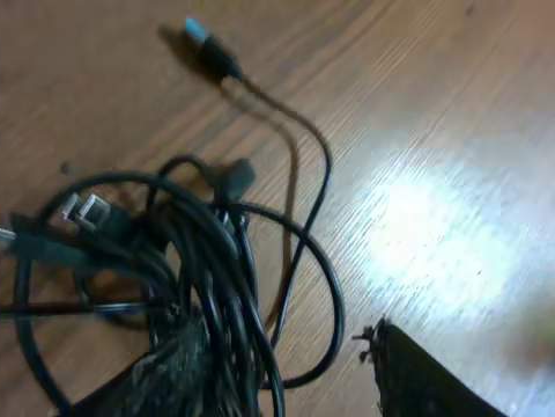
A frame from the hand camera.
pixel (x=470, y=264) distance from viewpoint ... 23.5cm
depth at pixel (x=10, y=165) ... 15.6cm
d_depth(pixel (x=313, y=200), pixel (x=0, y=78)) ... 4.3cm
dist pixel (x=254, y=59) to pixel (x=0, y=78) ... 11.1cm
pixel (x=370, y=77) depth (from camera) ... 22.3cm
